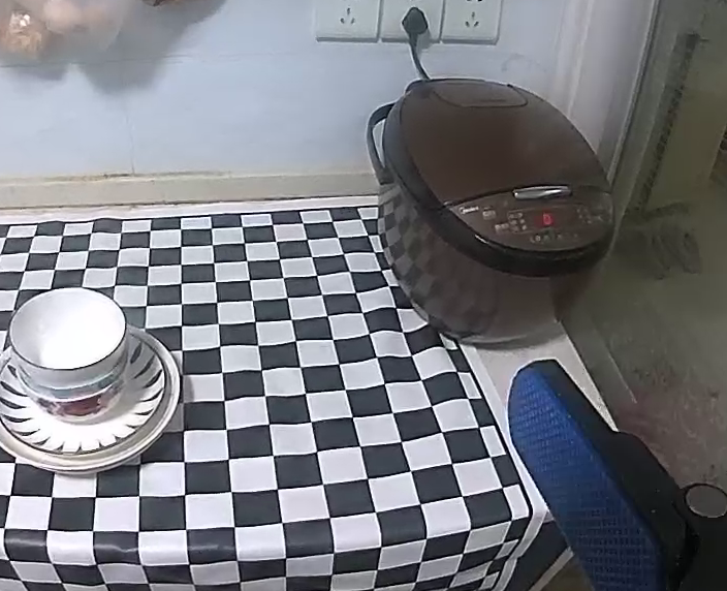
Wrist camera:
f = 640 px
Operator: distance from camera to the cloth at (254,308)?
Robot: 85.6 centimeters
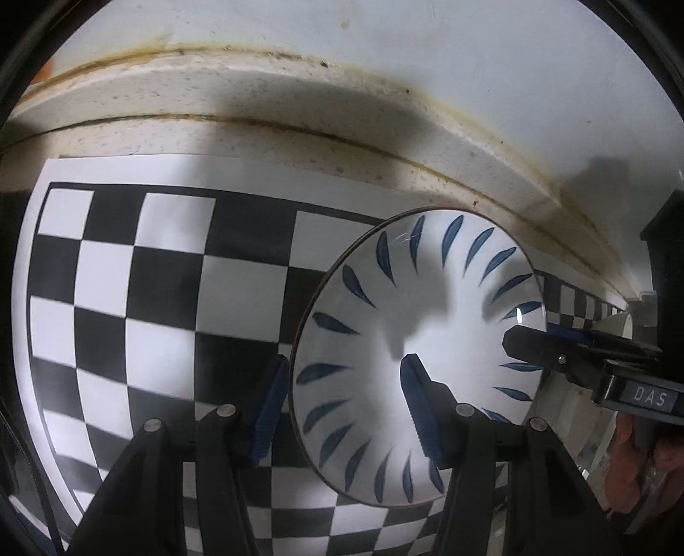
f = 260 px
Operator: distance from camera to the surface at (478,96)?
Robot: 14.0 centimeters
